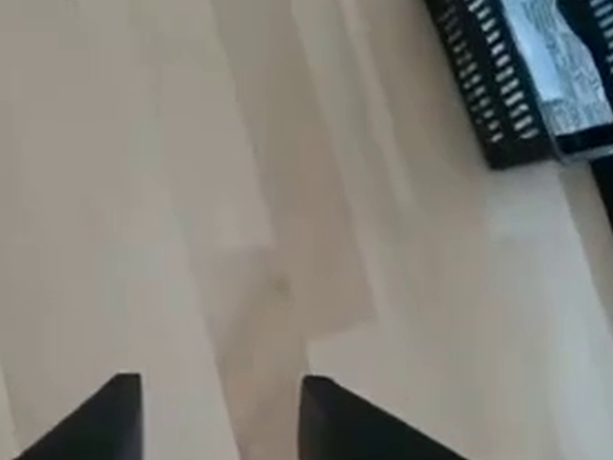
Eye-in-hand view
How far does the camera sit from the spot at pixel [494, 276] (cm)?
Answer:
42.5 cm.
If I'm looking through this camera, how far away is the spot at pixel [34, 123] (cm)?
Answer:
30.3 cm.
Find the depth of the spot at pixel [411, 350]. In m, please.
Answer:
0.379 m.
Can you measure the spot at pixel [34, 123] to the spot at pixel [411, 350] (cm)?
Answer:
21.5 cm.
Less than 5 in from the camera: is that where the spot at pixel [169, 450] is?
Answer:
No.
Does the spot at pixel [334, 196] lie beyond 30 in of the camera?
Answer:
No.
